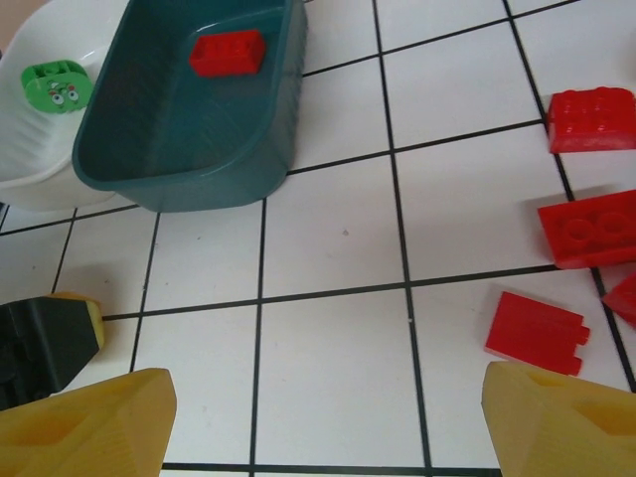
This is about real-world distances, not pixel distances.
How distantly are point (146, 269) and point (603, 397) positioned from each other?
1.006ft

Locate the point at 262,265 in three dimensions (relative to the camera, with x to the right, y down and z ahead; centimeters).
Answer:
(-3.9, 1.6, 27.8)

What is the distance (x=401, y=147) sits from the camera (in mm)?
281

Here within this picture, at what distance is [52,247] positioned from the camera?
14.18 inches

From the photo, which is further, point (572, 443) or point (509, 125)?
point (509, 125)

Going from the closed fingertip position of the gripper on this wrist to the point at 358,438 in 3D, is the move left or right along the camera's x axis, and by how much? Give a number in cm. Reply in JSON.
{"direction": "right", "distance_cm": 2.0}

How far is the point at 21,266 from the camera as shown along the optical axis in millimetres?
364

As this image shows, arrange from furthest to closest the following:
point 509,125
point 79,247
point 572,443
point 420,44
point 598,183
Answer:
point 79,247 → point 420,44 → point 509,125 → point 598,183 → point 572,443

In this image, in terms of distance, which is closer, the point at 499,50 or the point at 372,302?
the point at 372,302

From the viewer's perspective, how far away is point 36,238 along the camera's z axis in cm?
37.3

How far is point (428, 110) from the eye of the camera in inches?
11.25

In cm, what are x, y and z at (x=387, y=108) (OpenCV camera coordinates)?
(5.3, -10.2, 29.9)

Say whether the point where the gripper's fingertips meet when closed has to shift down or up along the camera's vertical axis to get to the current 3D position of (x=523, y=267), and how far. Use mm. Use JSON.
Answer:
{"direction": "up", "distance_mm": 20}

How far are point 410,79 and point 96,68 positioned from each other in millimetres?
371

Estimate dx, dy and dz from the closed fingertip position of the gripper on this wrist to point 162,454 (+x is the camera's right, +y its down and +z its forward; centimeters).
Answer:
(-3.7, 1.3, -0.5)

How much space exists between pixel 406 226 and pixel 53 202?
312 millimetres

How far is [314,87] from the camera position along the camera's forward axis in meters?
0.332

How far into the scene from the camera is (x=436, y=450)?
200 millimetres

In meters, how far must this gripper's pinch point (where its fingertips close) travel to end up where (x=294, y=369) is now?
0.156

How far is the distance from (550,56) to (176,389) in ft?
1.129

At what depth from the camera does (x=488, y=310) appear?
8.63 inches

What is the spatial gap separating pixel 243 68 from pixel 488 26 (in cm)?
20.5

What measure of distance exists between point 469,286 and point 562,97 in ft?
0.418

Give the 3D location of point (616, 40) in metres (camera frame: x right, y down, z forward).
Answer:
(0.199, -0.135, 0.260)

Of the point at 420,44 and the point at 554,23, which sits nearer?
the point at 554,23

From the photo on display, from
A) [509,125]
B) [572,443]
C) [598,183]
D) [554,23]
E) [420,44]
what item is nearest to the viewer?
[572,443]

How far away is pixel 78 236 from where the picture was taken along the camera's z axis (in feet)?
1.164
